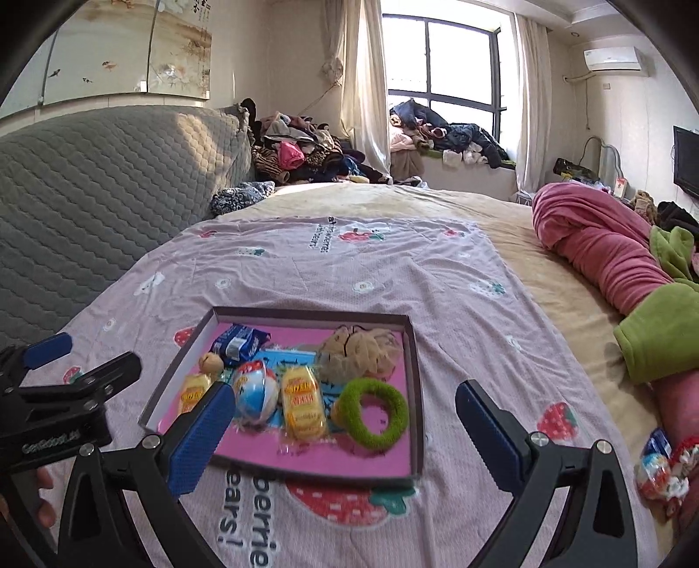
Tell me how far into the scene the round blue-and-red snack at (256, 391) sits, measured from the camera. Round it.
About 24 cm.
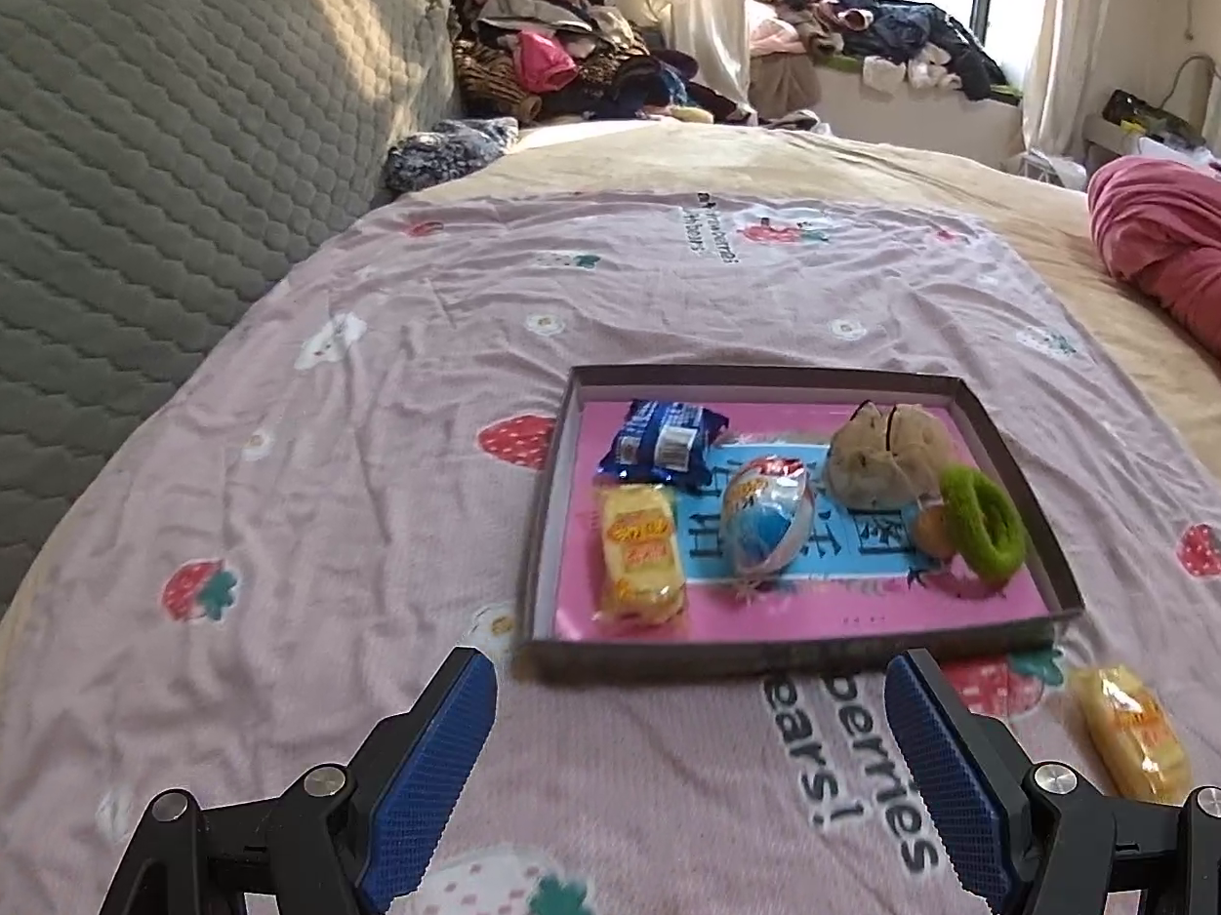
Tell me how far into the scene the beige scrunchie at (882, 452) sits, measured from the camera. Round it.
About 36 cm.
